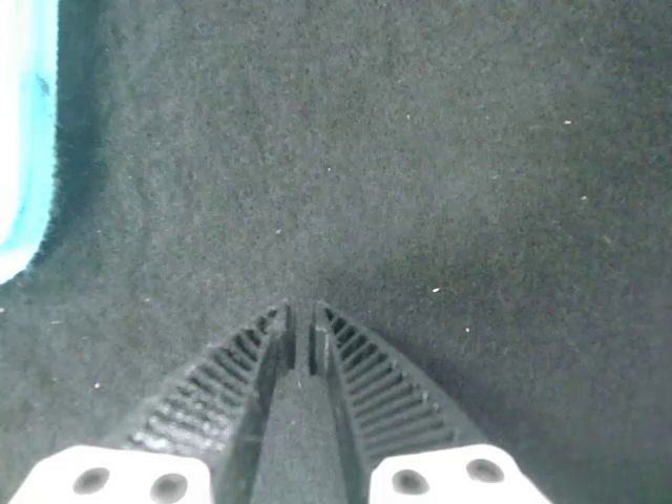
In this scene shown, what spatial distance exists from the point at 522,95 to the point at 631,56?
0.032m

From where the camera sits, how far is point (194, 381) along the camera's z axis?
95 mm

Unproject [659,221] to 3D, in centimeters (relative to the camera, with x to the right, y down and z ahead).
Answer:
(9.2, -0.7, 13.3)

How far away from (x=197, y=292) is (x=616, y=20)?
148 mm

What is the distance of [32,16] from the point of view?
153 mm

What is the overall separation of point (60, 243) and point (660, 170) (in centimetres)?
18.1

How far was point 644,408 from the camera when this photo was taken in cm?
13.1

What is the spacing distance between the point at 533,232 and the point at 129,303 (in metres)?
0.124

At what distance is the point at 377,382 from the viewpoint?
9.9cm

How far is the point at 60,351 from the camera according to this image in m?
0.151

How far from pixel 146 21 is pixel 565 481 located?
18.7cm

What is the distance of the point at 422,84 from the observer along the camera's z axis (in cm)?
14.3

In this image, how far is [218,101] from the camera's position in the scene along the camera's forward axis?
150 millimetres

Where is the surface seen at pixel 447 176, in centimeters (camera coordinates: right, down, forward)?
(3.5, -2.1, 14.1)

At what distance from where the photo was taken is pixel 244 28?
15.0 centimetres

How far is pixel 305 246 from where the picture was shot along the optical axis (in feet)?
0.474

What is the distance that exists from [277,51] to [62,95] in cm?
7.2

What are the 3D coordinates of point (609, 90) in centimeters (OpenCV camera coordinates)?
(8.0, -4.5, 13.7)
